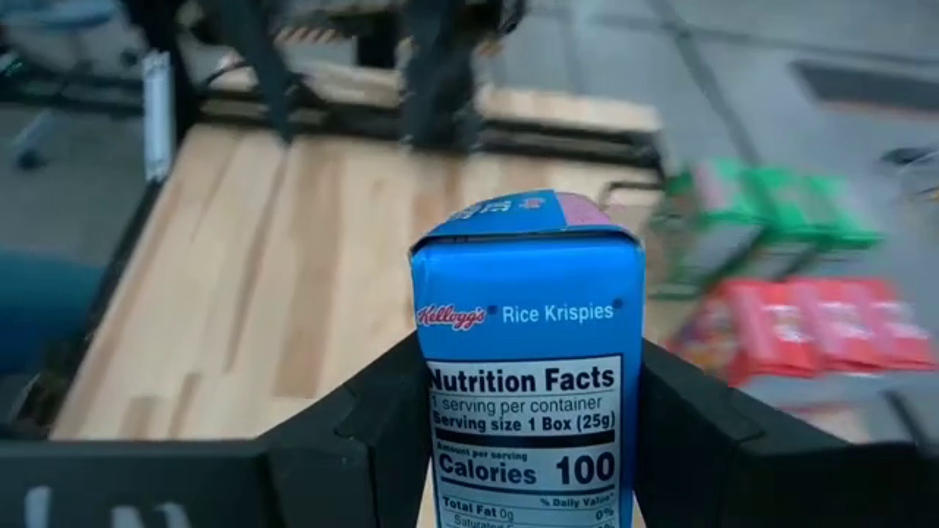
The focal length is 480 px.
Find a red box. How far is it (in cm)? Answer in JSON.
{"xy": [829, 301], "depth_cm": 32.9}
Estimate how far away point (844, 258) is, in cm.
39.8
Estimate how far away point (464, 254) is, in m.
0.09
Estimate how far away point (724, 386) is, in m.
0.07
